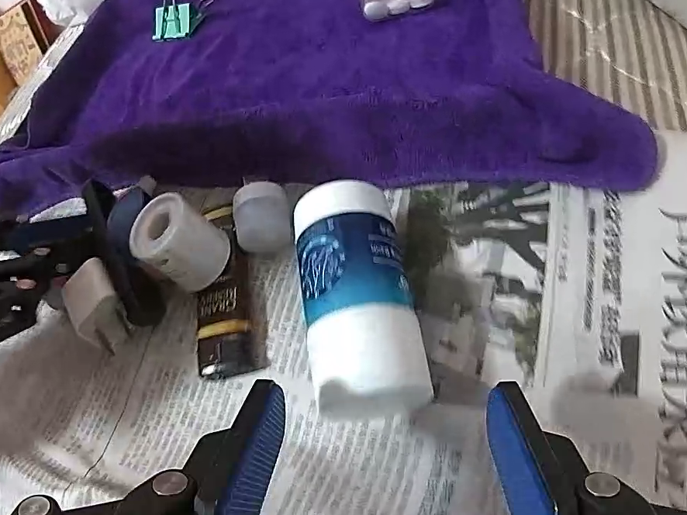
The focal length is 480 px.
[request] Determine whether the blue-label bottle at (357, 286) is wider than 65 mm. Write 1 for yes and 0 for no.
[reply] 0
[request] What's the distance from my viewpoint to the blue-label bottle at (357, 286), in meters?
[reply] About 0.144 m
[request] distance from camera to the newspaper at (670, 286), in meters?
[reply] About 0.149 m
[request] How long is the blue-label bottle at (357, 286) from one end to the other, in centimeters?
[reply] About 7.9 cm
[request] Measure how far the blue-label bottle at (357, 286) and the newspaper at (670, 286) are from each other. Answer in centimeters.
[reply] About 11.0 cm
